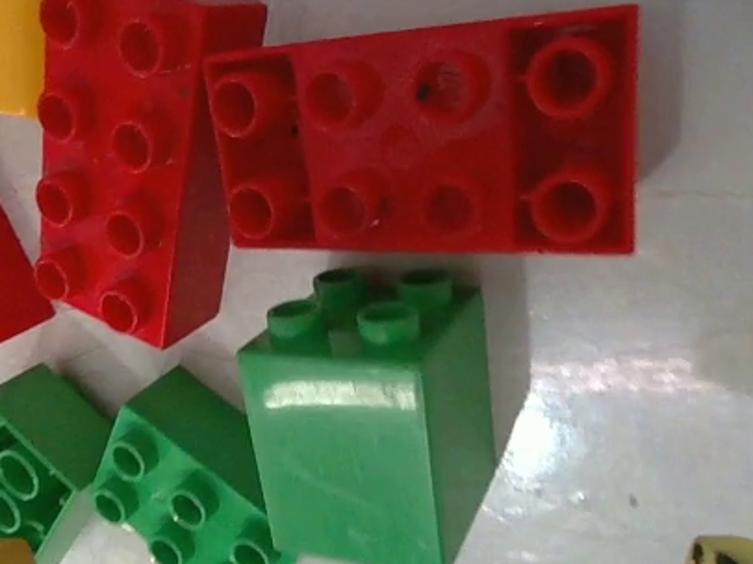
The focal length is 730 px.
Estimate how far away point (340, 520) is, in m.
0.119
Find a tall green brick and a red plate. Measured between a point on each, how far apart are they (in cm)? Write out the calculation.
Tall green brick: at (366, 429), depth ~ 11.0 cm
Red plate: at (431, 134), depth ~ 10.2 cm
Offset in the image plane ~ 4.3 cm
Depth offset = 11.0 - 10.2 = 0.8 cm
Total distance = sqrt(offset in the image plane**2 + depth offset**2) = sqrt(4.3**2 + 0.8**2) = 4.4 cm
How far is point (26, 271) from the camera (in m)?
0.173
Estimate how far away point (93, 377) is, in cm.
17.9
